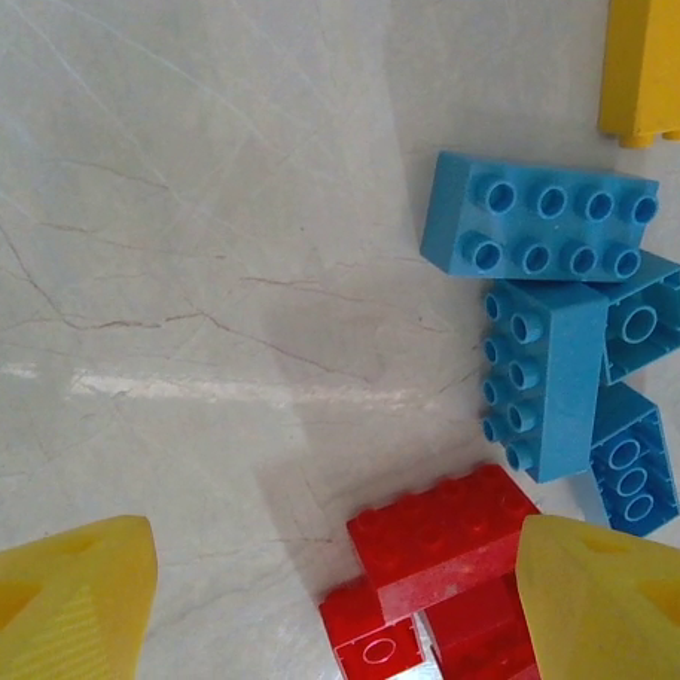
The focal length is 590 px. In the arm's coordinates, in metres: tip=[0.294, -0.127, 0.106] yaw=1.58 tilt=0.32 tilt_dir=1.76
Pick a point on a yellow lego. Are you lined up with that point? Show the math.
Yellow lego: pixel (673, 36)
Where the gripper would land: (239, 333)
Error right in the picture: about 0.119 m
Error up in the picture: about 0.079 m
Picture right, in the arm's axes = (cos(yaw), sin(yaw)) = (cos(1.58), sin(1.58)) = (-0.009, 1.000)
Picture up, in the arm's axes = (-sin(yaw), cos(yaw)) = (-1.000, -0.009)
Move = error right * picture right + error up * picture up = 0.119 * (-0.009, 1.000) + 0.079 * (-1.000, -0.009) = (-0.080, 0.118) m
New position = tip + move = (0.294, -0.127) + (-0.080, 0.118) = (0.214, -0.009) m
Distance to move = sqrt((-0.080)^2 + 0.118^2) = 0.143 m
Lined up (within 0.02 m)? 0.143 >= 0.02, so no
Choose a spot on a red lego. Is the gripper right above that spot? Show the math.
Red lego: pixel (445, 539)
Where the gripper would land: (239, 333)
Error right in the picture: about 0.060 m
Error up in the picture: about -0.075 m
Picture right, in the arm's axes = (cos(yaw), sin(yaw)) = (cos(1.58), sin(1.58)) = (-0.009, 1.000)
Picture up, in the arm's axes = (-sin(yaw), cos(yaw)) = (-1.000, -0.009)
Move = error right * picture right + error up * picture up = 0.060 * (-0.009, 1.000) + (-0.075) * (-1.000, -0.009) = (0.074, 0.061) m
New position = tip + move = (0.294, -0.127) + (0.074, 0.061) = (0.368, -0.066) m
Distance to move = sqrt(0.074^2 + 0.061^2) = 0.096 m
Lined up (within 0.02 m)? 0.096 >= 0.02, so no
